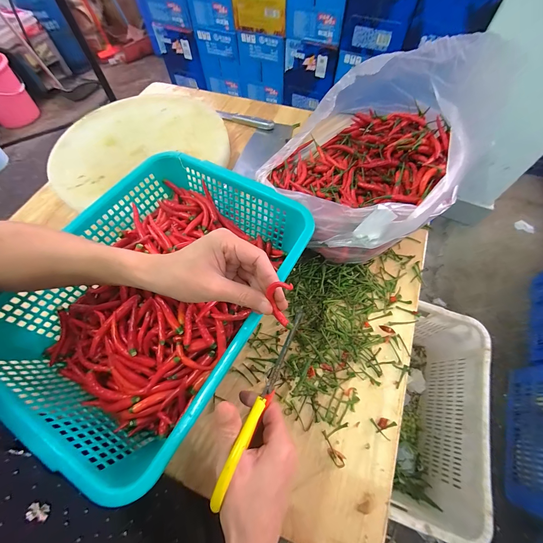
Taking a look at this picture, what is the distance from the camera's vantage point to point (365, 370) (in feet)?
1.219

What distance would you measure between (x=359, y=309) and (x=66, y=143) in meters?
0.695

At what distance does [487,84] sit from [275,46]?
0.834 metres

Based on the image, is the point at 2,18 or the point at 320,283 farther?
the point at 2,18

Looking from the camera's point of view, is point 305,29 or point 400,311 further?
point 305,29

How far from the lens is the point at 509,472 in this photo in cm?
91.4

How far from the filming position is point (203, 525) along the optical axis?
11.90 inches

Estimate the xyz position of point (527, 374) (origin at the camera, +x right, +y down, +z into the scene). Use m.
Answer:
(0.980, 0.393, 0.994)

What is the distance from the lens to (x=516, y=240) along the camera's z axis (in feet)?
4.430

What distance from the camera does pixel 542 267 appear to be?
4.194 feet

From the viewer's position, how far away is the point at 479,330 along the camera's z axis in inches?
33.04

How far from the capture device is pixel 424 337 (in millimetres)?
1048

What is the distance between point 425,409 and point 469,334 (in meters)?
0.341

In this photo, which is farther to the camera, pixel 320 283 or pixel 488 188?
pixel 488 188

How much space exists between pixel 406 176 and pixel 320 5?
3.116 feet

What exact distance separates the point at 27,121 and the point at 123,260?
8.512ft

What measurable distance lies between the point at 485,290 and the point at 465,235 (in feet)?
0.981

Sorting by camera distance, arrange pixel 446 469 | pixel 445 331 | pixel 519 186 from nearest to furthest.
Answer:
pixel 446 469 → pixel 445 331 → pixel 519 186

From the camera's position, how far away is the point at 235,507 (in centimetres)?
21.8

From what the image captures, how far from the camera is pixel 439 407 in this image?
925mm

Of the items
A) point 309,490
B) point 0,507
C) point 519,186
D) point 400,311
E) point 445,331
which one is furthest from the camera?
point 519,186

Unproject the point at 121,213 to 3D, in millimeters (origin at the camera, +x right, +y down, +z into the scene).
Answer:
(-238, -91, 412)

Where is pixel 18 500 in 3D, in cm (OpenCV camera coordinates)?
(-18.1, 16.4, 18.6)
